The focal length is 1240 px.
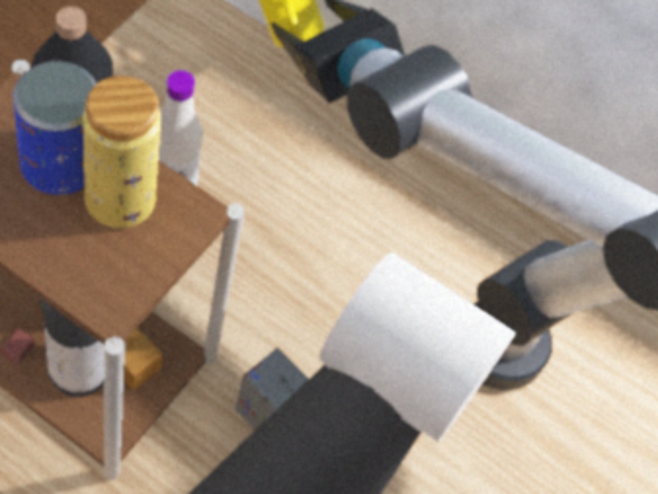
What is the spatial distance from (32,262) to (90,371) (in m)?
0.249

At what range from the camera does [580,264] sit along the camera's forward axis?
4.016 ft

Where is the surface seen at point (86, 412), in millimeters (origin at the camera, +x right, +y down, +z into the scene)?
(-265, 182, 1340)

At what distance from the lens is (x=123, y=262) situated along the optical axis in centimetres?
109.7

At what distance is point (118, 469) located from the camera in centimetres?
130.3

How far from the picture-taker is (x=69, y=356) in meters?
1.258

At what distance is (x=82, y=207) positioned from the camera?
111.9 centimetres

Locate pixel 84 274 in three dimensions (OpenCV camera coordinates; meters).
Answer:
(-0.216, 0.024, 1.085)

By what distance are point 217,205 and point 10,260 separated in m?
0.197

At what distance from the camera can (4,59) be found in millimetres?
2379

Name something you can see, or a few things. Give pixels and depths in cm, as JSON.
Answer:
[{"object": "mug", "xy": [289, 0], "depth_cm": 145.6}, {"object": "can", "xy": [51, 125], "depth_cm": 102.9}, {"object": "cube", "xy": [139, 360], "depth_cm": 133.8}, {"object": "jar", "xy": [122, 151], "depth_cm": 100.4}]

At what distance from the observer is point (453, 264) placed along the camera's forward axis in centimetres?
152.8

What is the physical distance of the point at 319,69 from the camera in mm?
1309
